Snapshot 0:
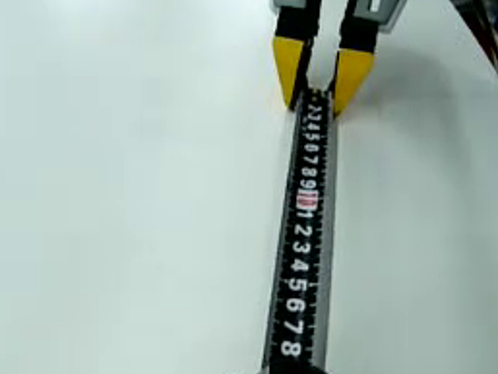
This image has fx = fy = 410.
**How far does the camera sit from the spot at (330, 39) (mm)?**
366 millimeters

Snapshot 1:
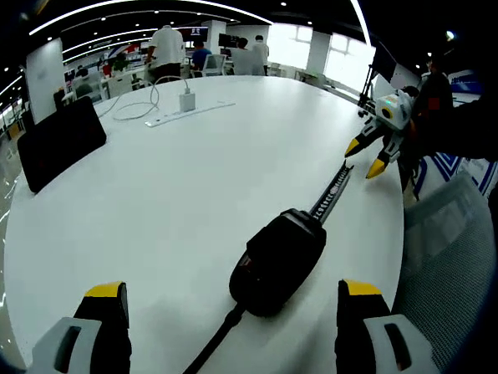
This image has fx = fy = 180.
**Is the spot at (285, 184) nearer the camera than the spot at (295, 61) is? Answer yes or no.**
yes

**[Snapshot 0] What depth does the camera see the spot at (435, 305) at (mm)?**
182 millimeters

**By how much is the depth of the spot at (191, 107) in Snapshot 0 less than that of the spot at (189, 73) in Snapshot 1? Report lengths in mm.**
2554 millimeters

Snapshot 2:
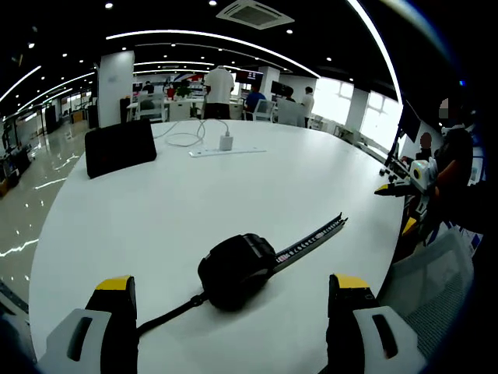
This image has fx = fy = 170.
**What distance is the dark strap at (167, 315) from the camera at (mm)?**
145 millimeters

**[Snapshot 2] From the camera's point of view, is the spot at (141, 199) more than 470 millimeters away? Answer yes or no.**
no

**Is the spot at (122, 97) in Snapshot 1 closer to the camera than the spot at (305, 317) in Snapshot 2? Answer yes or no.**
no

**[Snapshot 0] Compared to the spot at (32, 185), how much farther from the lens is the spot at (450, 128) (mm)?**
38 millimeters

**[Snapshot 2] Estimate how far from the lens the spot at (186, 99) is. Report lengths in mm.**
2949 millimeters

